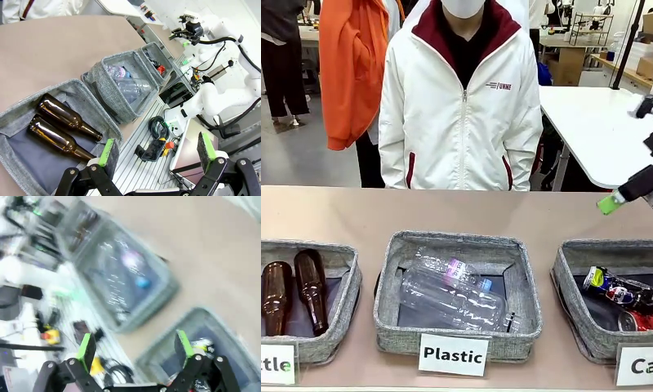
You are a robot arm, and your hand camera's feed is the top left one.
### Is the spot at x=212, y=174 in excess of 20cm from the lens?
no

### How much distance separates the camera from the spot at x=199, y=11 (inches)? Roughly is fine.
It's roughly 102in from the lens.

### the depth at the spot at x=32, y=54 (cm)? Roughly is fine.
Roughly 38cm.

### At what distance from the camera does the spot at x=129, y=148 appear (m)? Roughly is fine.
The camera is 0.68m from the spot at x=129, y=148.

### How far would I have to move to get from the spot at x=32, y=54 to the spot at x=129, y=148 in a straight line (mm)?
567mm

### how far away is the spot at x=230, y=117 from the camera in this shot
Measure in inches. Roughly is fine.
I'd say 114in.

